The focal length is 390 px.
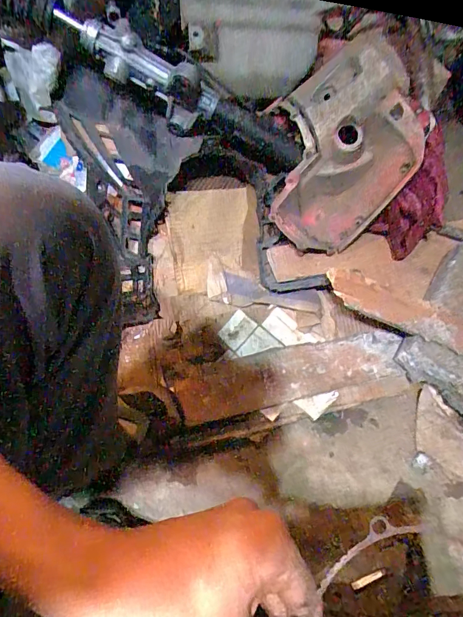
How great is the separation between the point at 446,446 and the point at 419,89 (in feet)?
2.10

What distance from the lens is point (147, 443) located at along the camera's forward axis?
57.9 centimetres

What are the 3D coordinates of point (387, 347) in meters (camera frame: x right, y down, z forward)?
(0.271, 0.068, 0.671)

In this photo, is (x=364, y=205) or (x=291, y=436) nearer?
(x=291, y=436)

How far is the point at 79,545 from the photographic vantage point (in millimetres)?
175

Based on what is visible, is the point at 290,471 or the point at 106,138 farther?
the point at 106,138

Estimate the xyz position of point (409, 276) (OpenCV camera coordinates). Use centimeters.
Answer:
(33.5, -6.0, 72.8)

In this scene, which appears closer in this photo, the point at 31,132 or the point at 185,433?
the point at 185,433

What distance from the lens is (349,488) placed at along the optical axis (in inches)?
24.36

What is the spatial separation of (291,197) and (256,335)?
258 millimetres

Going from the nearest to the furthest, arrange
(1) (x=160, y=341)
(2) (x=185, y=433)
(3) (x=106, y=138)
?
(2) (x=185, y=433)
(1) (x=160, y=341)
(3) (x=106, y=138)

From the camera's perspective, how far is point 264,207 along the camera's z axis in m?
0.74

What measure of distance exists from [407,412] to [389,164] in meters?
0.43

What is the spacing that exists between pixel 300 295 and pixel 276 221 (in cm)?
14.5

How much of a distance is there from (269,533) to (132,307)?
0.55 meters

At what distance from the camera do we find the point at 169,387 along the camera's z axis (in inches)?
24.80

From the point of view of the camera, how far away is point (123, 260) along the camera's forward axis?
711 mm

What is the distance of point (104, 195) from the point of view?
2.188 ft

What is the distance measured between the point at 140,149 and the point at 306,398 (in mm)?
624

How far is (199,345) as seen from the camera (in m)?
0.67

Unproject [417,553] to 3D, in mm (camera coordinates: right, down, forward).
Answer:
(279, 367, 580)

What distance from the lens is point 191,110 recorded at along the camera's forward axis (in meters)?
0.66

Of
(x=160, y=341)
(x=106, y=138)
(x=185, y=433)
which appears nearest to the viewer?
(x=185, y=433)
